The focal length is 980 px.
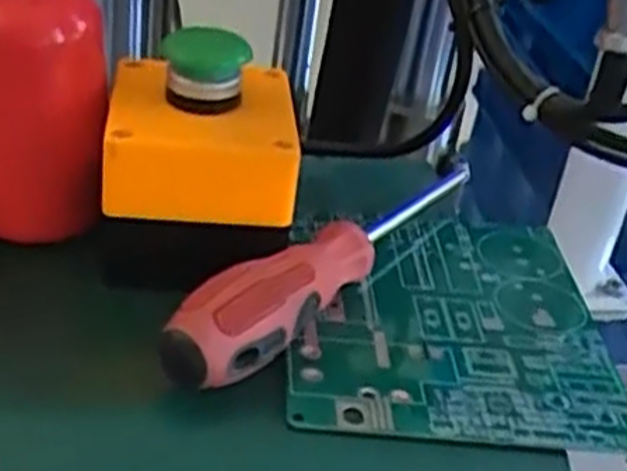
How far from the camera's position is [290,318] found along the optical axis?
0.338 metres

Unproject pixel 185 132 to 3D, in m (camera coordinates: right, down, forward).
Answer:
(-0.047, -0.038, 0.356)

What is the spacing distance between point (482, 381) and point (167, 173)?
135 mm

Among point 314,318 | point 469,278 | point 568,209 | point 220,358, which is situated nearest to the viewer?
point 220,358

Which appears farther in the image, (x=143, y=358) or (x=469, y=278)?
(x=469, y=278)

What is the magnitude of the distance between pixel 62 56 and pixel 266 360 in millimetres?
149

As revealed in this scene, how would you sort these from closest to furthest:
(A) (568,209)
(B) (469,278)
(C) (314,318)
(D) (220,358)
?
(D) (220,358) < (C) (314,318) < (B) (469,278) < (A) (568,209)

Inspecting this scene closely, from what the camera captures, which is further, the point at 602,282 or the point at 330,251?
the point at 602,282

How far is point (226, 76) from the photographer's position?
375mm

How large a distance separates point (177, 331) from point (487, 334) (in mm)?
129

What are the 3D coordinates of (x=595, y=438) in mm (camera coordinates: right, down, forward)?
(94, 68, 337)

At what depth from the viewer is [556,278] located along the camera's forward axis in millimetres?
424

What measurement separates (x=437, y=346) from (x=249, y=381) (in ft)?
0.254

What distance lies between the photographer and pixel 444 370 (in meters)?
0.358

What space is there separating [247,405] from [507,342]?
11.0cm

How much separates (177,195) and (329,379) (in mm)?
87

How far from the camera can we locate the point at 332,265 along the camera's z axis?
0.373 meters

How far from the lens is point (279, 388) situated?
0.337m

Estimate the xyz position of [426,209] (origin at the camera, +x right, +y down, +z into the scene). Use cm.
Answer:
(5.0, -1.1, 44.8)

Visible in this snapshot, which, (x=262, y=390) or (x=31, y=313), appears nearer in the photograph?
(x=262, y=390)

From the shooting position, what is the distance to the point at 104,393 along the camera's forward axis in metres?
0.335

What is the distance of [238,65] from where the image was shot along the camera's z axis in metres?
0.376

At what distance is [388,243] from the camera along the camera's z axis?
426 millimetres
